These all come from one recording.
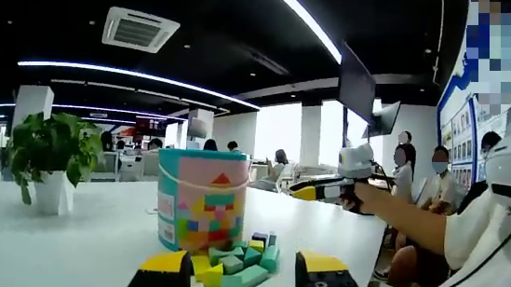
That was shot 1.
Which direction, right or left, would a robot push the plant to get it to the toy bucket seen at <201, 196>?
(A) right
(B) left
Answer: A
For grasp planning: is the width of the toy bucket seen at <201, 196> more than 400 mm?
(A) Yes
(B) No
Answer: B
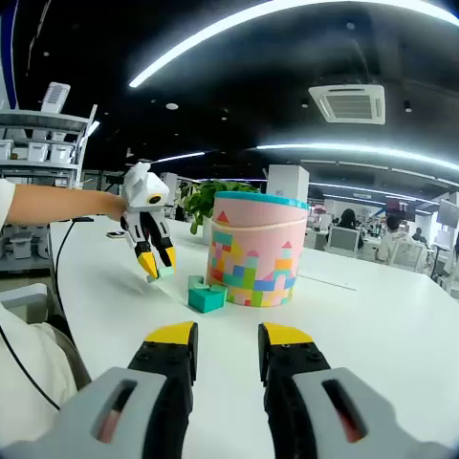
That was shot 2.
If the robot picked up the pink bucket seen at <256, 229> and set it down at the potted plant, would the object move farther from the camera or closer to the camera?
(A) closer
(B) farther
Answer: B
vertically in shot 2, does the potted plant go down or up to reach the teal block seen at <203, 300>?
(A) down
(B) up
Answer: A
